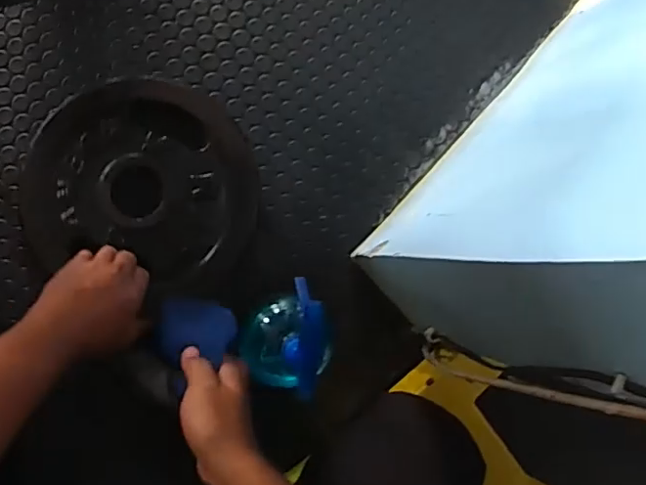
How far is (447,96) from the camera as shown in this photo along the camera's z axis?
2.318ft

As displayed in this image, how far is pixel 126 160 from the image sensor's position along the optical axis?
0.572 m

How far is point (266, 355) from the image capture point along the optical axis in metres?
0.589

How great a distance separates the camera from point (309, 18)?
26.13 inches

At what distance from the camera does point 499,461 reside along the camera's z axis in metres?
0.654

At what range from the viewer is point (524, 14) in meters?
0.743

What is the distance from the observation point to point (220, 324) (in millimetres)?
539

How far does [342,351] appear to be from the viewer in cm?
67.6
